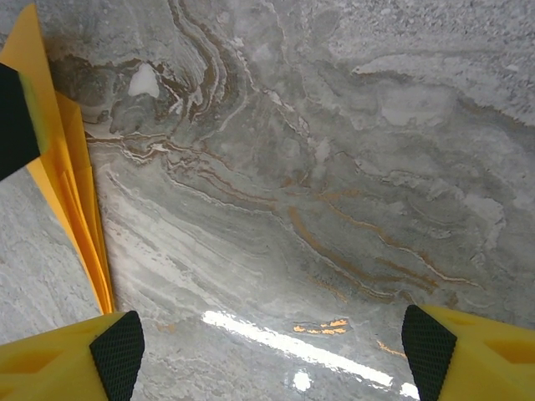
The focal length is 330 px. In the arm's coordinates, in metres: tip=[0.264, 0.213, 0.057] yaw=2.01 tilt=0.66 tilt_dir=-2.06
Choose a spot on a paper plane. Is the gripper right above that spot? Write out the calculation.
Paper plane: pixel (71, 192)
Spot straight below the gripper: (316, 293)
Error right in the image ~ -0.137 m
Error up in the image ~ 0.048 m
Image right, in the arm's axes = (cos(yaw), sin(yaw)) = (cos(2.01), sin(2.01)) = (-0.425, 0.905)
Image up, in the arm's axes = (-sin(yaw), cos(yaw)) = (-0.905, -0.425)
Move = error right * image right + error up * image up = -0.137 * (-0.425, 0.905) + 0.048 * (-0.905, -0.425) = (0.015, -0.144) m
Goal = tip + move = (0.264, 0.213) + (0.015, -0.144) = (0.279, 0.069) m
Distance to move = sqrt(0.015**2 + (-0.144)**2) = 0.145 m
Lined up (within 0.02 m)? 0.145 >= 0.02, so no
